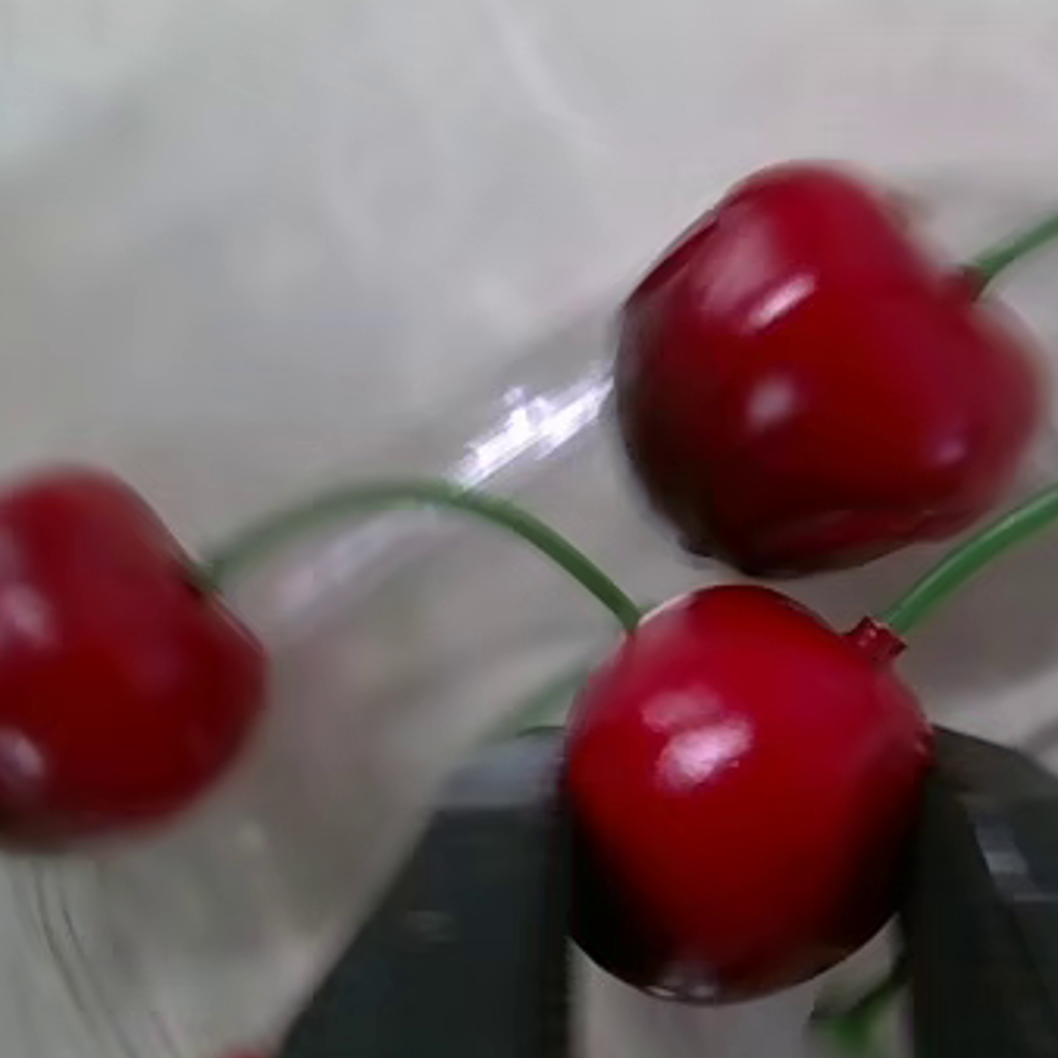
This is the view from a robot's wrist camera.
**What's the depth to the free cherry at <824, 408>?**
0.089 metres

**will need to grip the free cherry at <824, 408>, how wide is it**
0.031 metres

